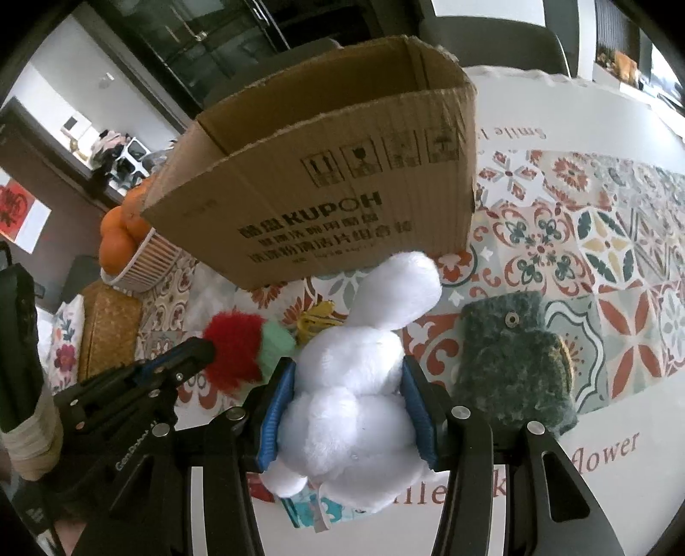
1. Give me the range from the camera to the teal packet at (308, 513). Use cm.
It's 15.0 centimetres away.
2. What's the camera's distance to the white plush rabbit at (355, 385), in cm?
Its depth is about 9.6 centimetres.
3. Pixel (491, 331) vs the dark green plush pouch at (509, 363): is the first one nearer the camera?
No.
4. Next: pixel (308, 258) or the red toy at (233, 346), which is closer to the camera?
The red toy at (233, 346) is the nearer one.
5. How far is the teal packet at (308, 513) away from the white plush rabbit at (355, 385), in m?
The distance is about 0.148 metres.
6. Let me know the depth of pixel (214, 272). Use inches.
That's 12.4 inches.
